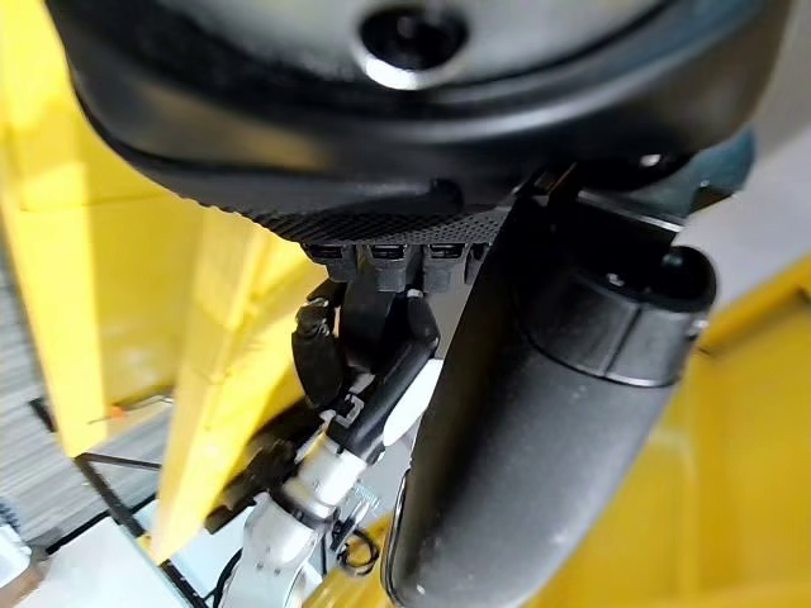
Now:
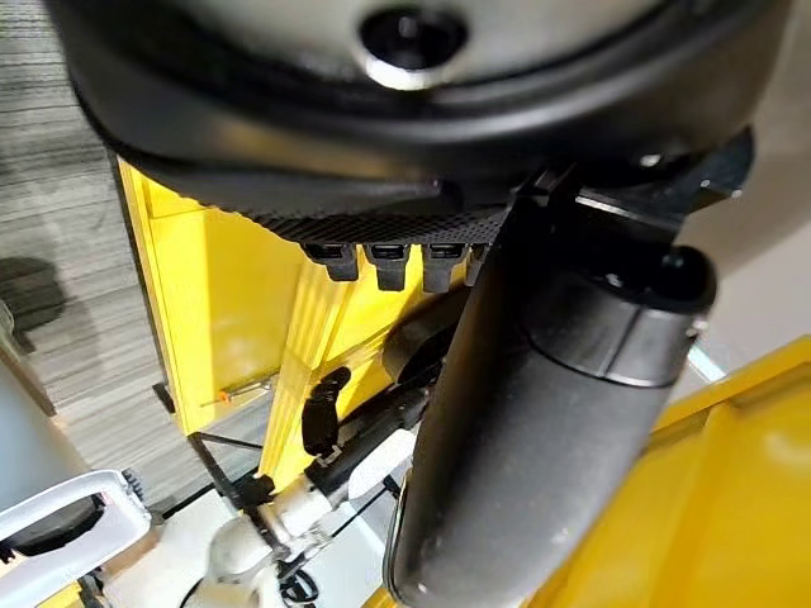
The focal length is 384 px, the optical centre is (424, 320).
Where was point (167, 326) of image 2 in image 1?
[44, 332]
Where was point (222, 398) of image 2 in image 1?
[115, 413]
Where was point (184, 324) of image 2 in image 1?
[65, 331]
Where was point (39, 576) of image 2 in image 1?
out of view
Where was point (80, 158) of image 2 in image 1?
out of view
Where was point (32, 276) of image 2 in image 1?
out of view
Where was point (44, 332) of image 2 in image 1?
out of view
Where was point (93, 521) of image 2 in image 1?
out of view
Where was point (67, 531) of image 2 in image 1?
out of view
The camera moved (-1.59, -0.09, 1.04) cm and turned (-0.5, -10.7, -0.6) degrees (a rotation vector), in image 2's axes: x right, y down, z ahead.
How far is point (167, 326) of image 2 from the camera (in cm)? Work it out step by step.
Same point in image 1: (44, 332)
Lens distortion: small
Corrected for the turn = (44, 332) rotated by (0.5, 10.7, 0.6) degrees = (165, 324)
Disparity in x = 165 − 167 = -2 px, too small to triangulate
Depth by eye ≈ 78.3 cm
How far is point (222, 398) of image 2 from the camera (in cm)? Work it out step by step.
Same point in image 1: (115, 413)
Lens distortion: small
Corrected for the turn = (115, 413) rotated by (0.5, 10.7, 0.6) degrees = (218, 396)
Disparity in x = 218 − 222 = -4 px, too small to triangulate
Depth by eye ≈ 112.8 cm
